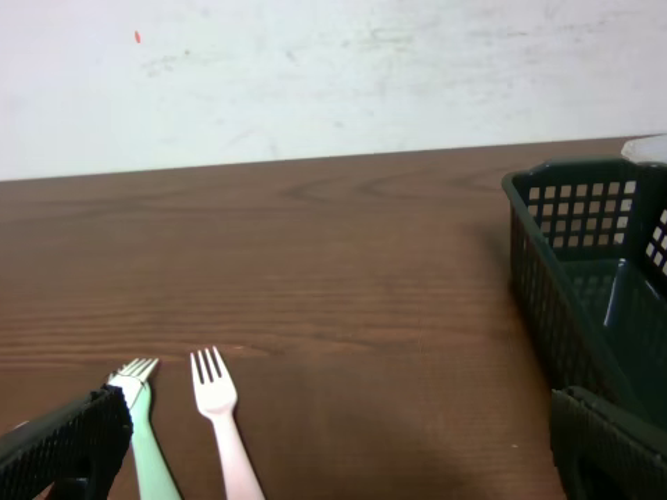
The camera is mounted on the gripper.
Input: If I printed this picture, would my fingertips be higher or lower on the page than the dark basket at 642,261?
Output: lower
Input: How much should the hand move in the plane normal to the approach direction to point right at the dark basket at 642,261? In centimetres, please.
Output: right: 25.2 cm / down: 9.6 cm
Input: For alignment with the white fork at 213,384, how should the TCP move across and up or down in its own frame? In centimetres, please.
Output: left: 8.2 cm / down: 14.6 cm
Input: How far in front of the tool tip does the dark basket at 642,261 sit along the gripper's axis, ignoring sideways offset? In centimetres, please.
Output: 25.4 cm
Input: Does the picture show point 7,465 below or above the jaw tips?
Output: below
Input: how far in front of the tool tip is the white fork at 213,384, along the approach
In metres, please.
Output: 0.166 m
